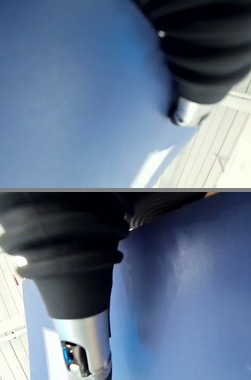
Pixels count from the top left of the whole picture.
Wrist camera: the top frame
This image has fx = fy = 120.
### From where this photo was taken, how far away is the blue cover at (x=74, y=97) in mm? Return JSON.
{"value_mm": 49}

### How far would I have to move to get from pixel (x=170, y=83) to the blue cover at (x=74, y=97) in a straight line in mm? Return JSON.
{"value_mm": 50}

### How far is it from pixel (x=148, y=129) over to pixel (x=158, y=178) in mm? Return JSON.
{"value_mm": 80}

